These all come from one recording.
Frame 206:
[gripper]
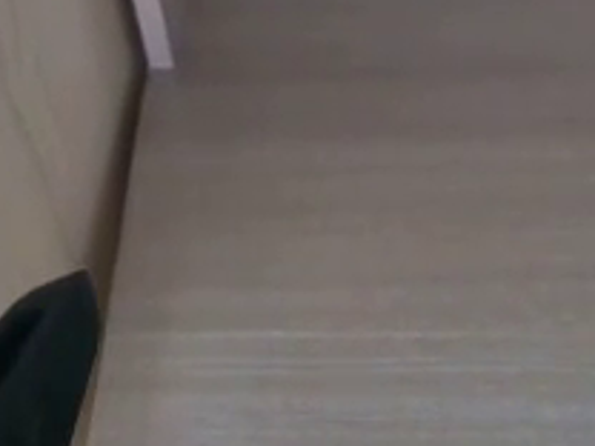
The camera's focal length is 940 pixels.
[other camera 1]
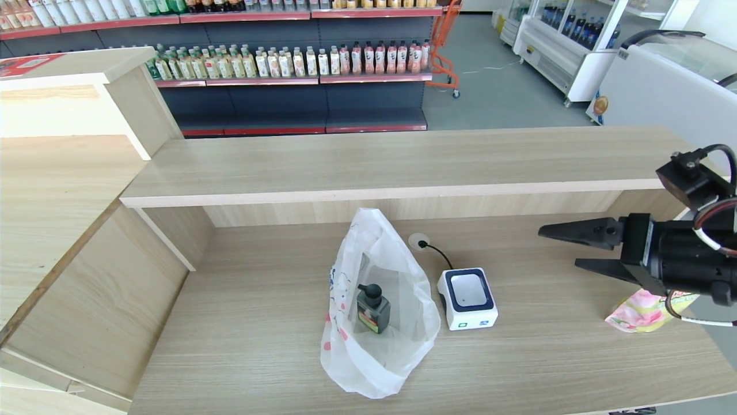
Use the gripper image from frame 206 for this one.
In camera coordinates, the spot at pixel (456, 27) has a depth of 60 cm.
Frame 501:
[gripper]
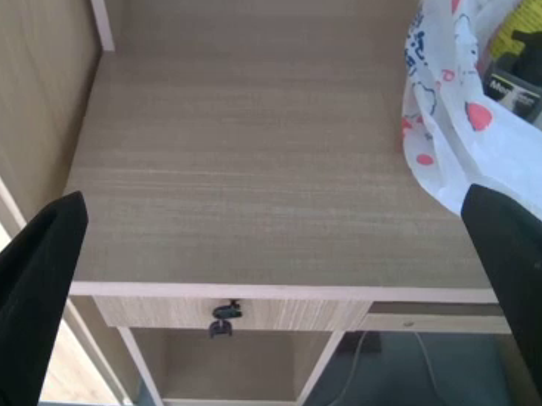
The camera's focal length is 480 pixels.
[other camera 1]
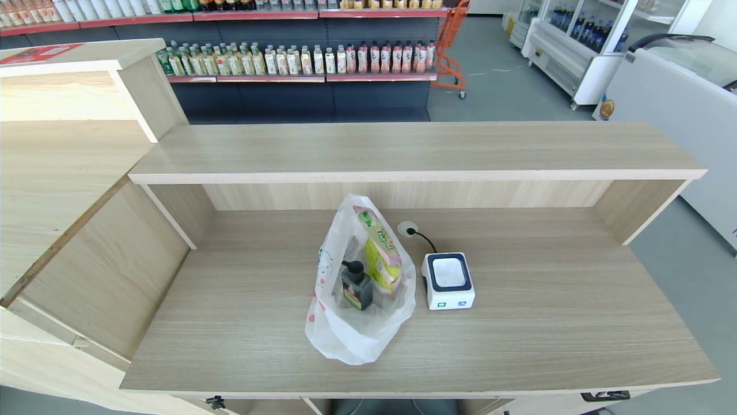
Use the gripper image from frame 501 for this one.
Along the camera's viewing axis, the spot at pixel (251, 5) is 68 cm out.
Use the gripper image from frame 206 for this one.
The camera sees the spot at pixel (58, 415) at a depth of 12 cm.
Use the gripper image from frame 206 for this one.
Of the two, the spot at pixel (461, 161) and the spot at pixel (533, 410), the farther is the spot at pixel (461, 161).
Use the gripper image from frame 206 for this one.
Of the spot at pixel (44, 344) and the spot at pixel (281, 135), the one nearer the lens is the spot at pixel (44, 344).
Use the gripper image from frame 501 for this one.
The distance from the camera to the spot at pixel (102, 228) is 45 cm.
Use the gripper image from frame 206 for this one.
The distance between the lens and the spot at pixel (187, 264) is 49 cm.
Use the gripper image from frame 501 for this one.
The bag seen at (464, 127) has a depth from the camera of 46 cm.
